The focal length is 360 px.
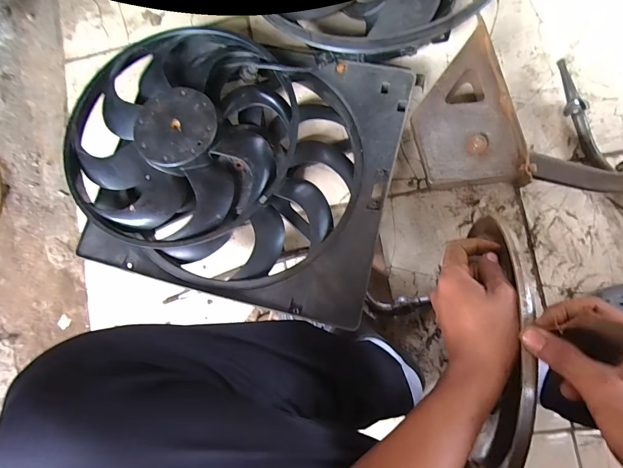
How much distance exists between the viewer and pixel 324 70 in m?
0.58

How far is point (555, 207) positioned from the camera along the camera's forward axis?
572mm

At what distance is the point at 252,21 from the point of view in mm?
648

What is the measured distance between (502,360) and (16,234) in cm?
79.2

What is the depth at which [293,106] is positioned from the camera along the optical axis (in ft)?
1.78

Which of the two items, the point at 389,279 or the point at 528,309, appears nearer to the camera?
the point at 528,309

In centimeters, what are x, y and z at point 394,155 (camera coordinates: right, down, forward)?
(12.5, -11.9, 54.4)

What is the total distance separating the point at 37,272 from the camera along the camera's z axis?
668 mm

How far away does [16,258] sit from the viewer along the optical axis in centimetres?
67.0

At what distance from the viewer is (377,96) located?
0.57 m

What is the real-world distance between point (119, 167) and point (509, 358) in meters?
0.56

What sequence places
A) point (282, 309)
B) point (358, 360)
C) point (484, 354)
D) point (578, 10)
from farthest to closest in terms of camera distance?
1. point (578, 10)
2. point (282, 309)
3. point (358, 360)
4. point (484, 354)

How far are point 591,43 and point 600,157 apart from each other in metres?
0.19

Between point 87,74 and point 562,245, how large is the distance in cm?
87.1

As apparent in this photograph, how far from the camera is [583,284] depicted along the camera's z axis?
558mm

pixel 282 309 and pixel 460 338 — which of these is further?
pixel 282 309

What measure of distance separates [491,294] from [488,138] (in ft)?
1.00

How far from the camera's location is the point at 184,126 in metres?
0.54

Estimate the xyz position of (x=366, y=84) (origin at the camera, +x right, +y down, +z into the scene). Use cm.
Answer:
(8.9, -23.9, 57.6)

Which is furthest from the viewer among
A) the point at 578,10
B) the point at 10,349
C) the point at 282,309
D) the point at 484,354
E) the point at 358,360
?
the point at 10,349

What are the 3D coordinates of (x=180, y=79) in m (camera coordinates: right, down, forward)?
(-0.212, -0.250, 0.582)

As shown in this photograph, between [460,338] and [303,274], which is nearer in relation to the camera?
[460,338]

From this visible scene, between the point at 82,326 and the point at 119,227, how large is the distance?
257 mm
